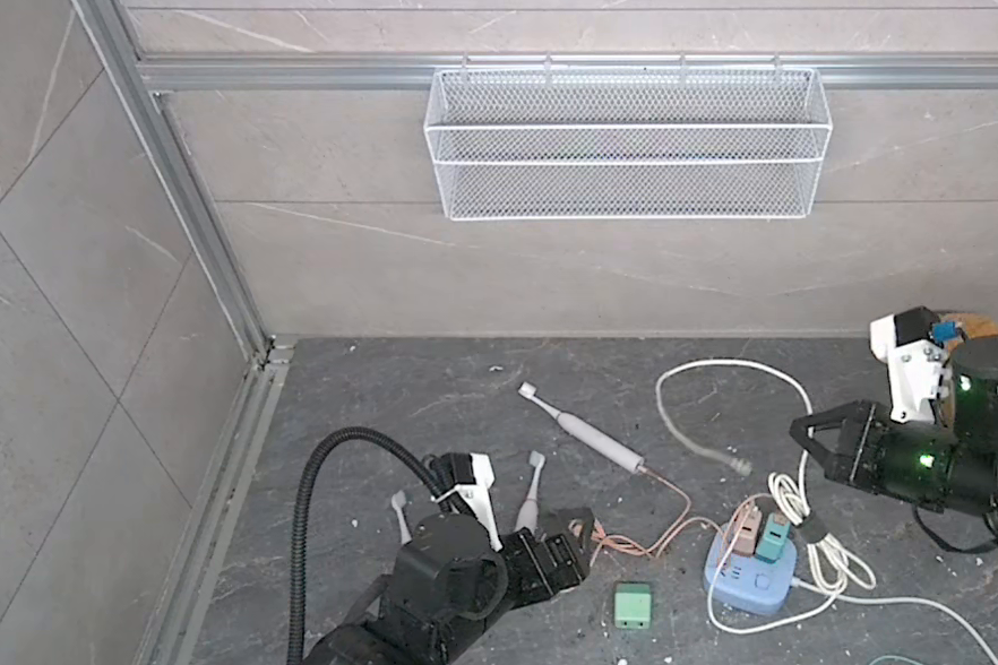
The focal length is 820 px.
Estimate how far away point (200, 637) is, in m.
0.94
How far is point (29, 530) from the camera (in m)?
0.80
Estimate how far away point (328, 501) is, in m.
1.06
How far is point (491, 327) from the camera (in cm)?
126.3
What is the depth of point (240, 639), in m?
0.94
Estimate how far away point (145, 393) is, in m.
0.99
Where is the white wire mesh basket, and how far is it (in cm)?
(680, 155), 90.0 cm
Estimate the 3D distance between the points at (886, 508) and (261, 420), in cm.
86.1
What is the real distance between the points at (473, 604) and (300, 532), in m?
0.14
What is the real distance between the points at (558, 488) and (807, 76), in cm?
57.3
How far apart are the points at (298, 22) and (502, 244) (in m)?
0.37
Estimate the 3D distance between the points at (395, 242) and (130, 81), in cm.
35.1
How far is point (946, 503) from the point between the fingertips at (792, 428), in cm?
15.8
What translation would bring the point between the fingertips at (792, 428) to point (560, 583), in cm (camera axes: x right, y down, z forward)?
-19.9, 13.4, 0.2
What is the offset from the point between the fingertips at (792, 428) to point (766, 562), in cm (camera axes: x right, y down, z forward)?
2.3, 16.1, 24.7
